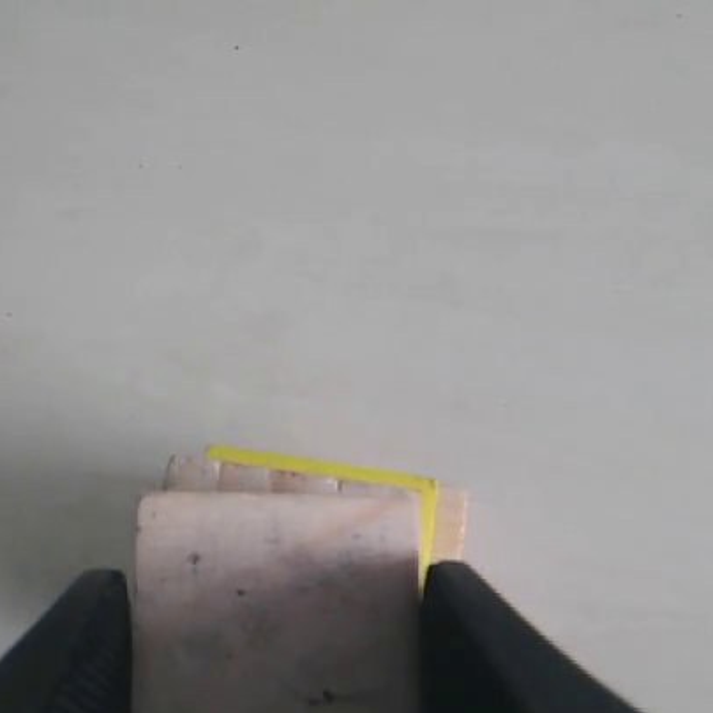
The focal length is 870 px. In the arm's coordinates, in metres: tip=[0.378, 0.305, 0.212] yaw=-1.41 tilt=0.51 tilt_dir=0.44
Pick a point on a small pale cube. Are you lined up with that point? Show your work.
Small pale cube: at (277, 636)
Where the gripper would land: (275, 633)
Error right in the image ≈ 0.001 m
Error up in the image ≈ 0.001 m
Image right, in the arm's axes = (cos(yaw), sin(yaw)) = (cos(-1.41), sin(-1.41)) = (0.160, -0.987)
Image up, in the arm's axes = (-sin(yaw), cos(yaw)) = (0.987, 0.160)
Move = error right × image right + error up × image up = 0.001 × (0.160, -0.987) + 0.001 × (0.987, 0.160) = (0.001, -0.001) m
Goal = tip + move = (0.378, 0.305) + (0.001, -0.001) = (0.379, 0.304) m
Distance to move = √(0.001² + (-0.001)²) = 0.001 m
Lined up (within 0.02 m)? 0.001 < 0.02, so yes
